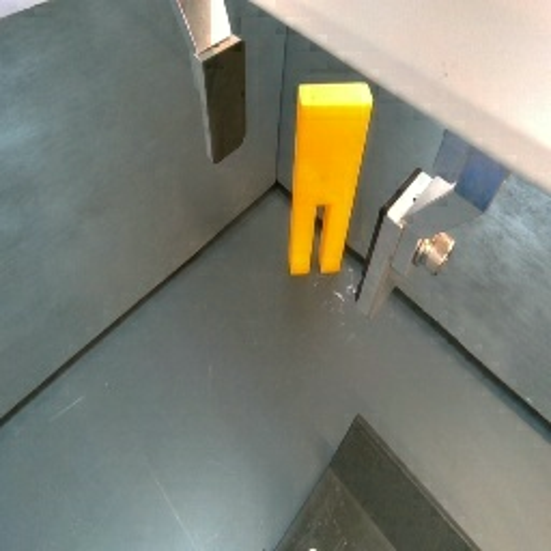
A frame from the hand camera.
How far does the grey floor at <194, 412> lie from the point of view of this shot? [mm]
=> 289 millimetres or so.
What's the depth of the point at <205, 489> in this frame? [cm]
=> Approximately 26 centimetres.
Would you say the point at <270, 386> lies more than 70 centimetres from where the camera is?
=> no
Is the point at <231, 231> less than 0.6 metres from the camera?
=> yes
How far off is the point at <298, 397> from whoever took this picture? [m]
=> About 0.30 metres.
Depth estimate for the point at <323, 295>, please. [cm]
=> 35 centimetres, roughly.
